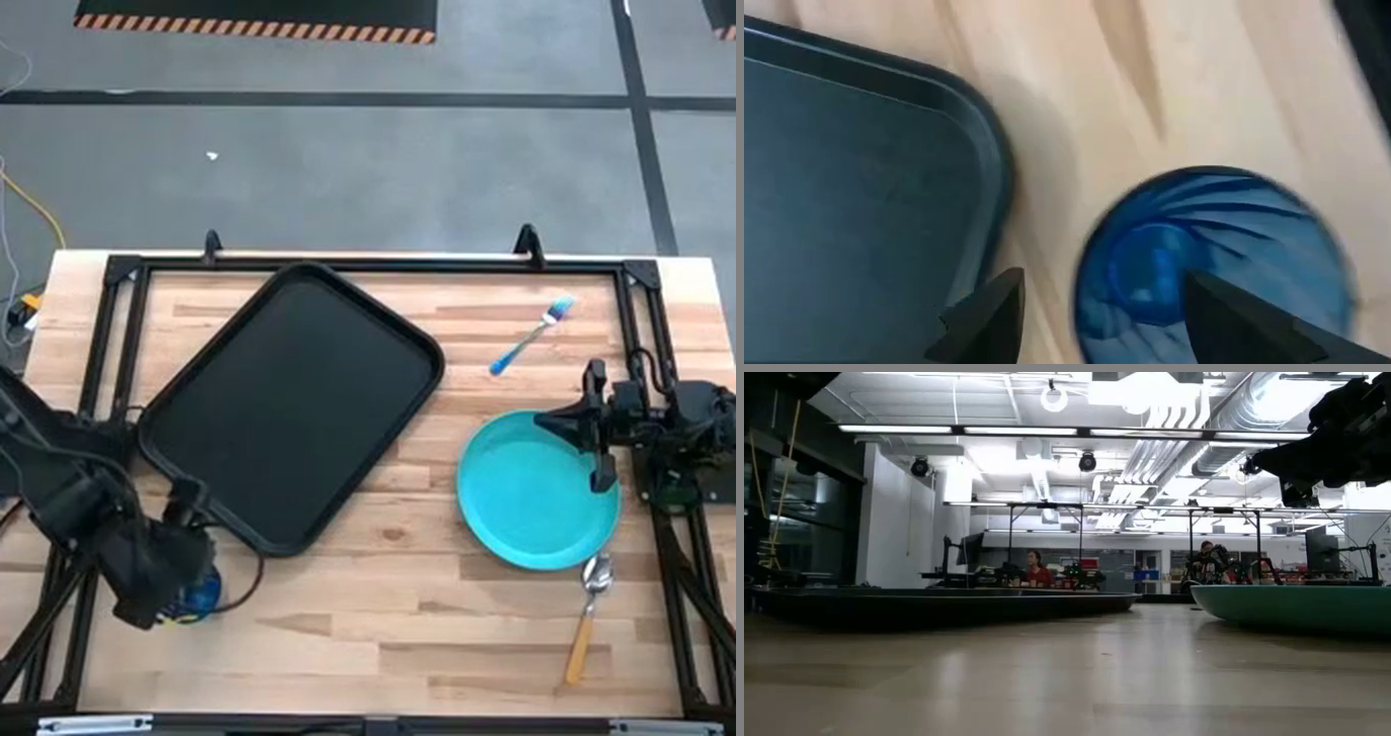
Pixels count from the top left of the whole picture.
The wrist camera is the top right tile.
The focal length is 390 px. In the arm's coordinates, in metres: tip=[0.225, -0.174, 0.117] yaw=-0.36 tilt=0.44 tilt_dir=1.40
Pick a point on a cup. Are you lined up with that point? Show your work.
Cup: at (1148, 273)
Going straight down, the gripper lands at: (1108, 267)
Gap right in the picture ≈ 0.024 m
Gap up in the picture ≈ -0.004 m
Picture right, in the arm's axes = (cos(yaw), sin(yaw)) = (cos(-0.36), sin(-0.36)) = (0.936, -0.352)
Picture up, in the arm's axes = (-sin(yaw), cos(yaw)) = (0.352, 0.936)
Move = gap right × picture right + gap up × picture up = 0.024 × (0.936, -0.352) + (-0.004) × (0.352, 0.936) = (0.021, -0.012) m
Goal = tip + move = (0.225, -0.174) + (0.021, -0.012) = (0.246, -0.186) m
Distance to move = √(0.021² + (-0.012)²) = 0.024 m
Lined up (within 0.02 m)? 0.024 ≥ 0.02, so no
